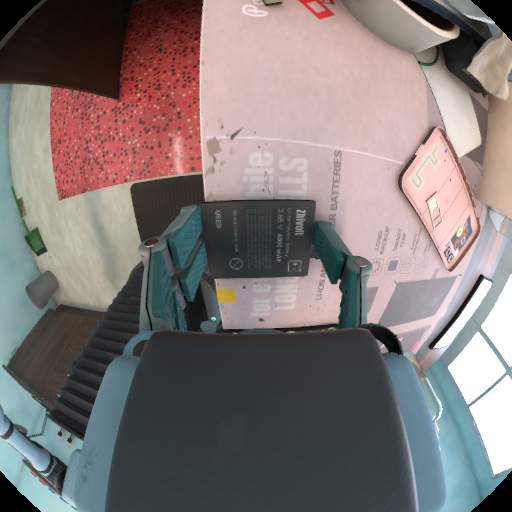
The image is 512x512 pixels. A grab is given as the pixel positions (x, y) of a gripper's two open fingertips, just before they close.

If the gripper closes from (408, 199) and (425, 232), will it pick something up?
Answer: No

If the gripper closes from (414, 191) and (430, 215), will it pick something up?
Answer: No

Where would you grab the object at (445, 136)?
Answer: [[450, 181], [461, 143]]

